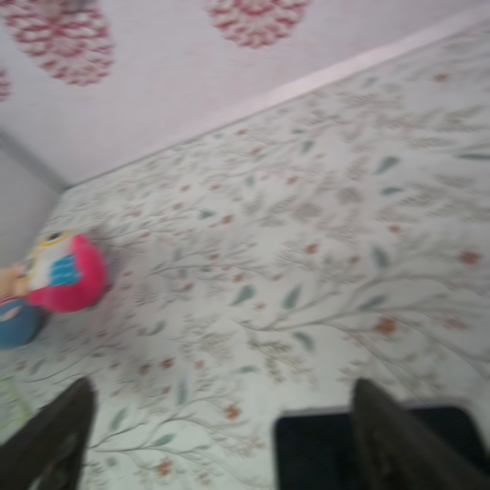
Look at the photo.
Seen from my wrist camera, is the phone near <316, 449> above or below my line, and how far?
down by 15cm
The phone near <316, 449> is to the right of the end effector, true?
yes
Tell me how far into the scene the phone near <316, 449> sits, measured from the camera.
22cm
